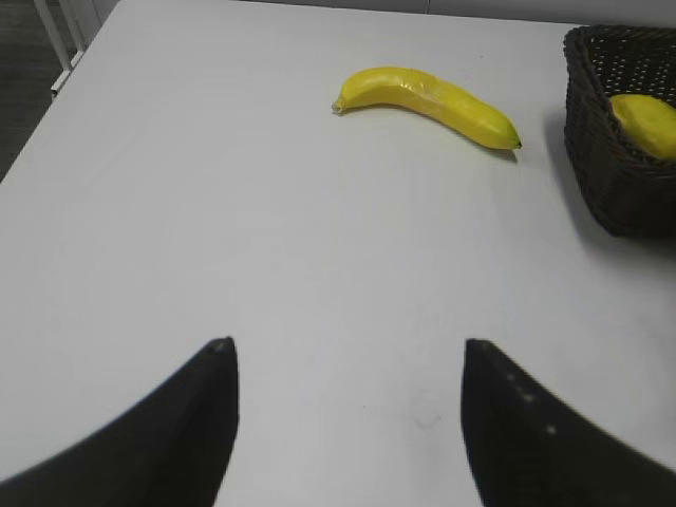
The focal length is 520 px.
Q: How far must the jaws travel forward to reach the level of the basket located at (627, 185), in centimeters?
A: Approx. 25.9 centimeters.
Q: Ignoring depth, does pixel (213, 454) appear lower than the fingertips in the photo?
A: Yes.
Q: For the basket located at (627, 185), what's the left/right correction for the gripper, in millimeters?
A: It's 199 millimeters right.
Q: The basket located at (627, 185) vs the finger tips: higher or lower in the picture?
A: The basket located at (627, 185) is higher in the picture.
